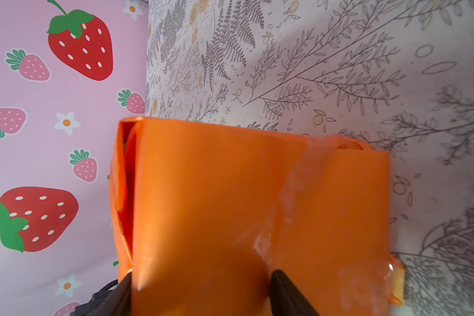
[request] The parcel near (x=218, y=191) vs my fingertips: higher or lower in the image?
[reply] Higher.
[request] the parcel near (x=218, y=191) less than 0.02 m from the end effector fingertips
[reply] No.
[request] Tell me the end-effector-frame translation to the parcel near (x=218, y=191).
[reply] Right 0.004 m / up 0.042 m / forward 0.007 m.
